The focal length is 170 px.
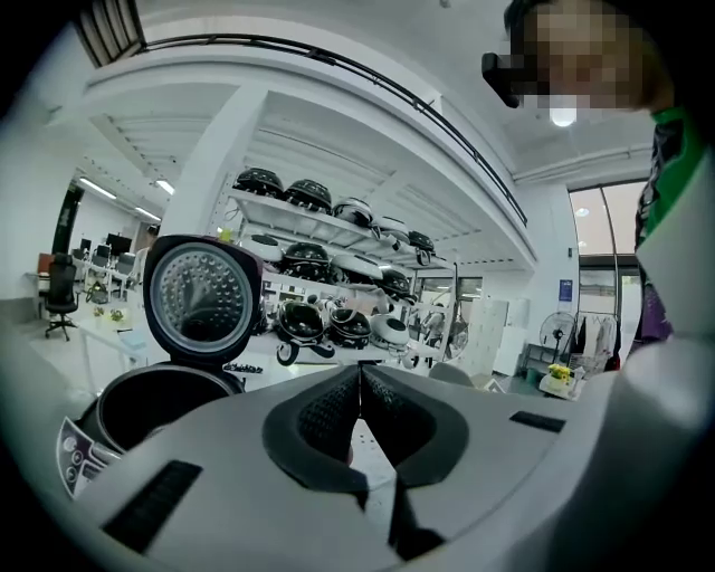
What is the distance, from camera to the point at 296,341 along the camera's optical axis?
3.344ft

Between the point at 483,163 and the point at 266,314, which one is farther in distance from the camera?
the point at 483,163

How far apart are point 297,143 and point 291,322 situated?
6.238 ft

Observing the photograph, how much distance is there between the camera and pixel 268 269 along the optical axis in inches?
35.91

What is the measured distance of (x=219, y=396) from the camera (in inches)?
9.71

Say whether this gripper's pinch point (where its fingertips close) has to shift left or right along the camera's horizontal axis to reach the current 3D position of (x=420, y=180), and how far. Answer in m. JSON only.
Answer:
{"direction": "right", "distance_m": 0.674}

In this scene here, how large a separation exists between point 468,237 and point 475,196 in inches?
60.15

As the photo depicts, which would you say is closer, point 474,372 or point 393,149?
point 393,149

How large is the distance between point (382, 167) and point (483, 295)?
4.43m

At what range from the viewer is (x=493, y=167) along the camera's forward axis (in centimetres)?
266.0

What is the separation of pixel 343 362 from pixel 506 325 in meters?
4.12

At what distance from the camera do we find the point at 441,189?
1.61 meters

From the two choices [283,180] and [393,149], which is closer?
[393,149]

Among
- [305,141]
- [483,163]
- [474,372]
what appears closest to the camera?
[305,141]

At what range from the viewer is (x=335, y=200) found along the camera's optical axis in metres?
2.72

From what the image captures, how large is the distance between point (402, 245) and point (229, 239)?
1.13 m

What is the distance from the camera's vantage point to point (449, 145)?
48.84 inches

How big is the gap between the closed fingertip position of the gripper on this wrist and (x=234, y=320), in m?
0.34

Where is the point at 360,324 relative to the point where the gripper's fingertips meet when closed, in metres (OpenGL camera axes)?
(0.018, -0.230, -1.140)

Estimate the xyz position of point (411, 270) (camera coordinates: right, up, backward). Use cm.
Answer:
(71.4, 20.9, -213.7)

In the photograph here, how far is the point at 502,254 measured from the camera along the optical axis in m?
3.30

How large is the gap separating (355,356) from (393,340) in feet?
1.15

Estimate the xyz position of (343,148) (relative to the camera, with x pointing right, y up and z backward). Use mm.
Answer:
(-144, 1511, -1532)

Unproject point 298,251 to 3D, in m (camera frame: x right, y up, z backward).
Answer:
(-0.360, 0.218, -1.007)

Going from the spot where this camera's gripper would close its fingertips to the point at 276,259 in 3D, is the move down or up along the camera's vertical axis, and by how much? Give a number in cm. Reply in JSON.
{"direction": "up", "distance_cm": 22.0}

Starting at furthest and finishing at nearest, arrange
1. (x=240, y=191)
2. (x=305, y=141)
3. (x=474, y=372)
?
1. (x=474, y=372)
2. (x=305, y=141)
3. (x=240, y=191)

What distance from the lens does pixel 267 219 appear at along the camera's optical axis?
124.8cm
